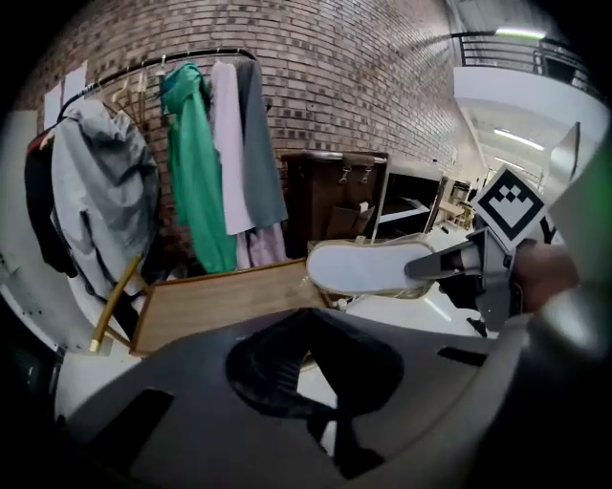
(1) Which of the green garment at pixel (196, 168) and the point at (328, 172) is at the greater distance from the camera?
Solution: the point at (328, 172)
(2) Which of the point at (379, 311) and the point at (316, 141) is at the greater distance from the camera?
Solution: the point at (379, 311)
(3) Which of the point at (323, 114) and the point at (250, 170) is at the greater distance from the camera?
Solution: the point at (323, 114)
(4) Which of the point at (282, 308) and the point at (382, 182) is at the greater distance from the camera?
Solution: the point at (382, 182)
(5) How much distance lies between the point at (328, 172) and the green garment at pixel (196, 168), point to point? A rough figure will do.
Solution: 16 inches
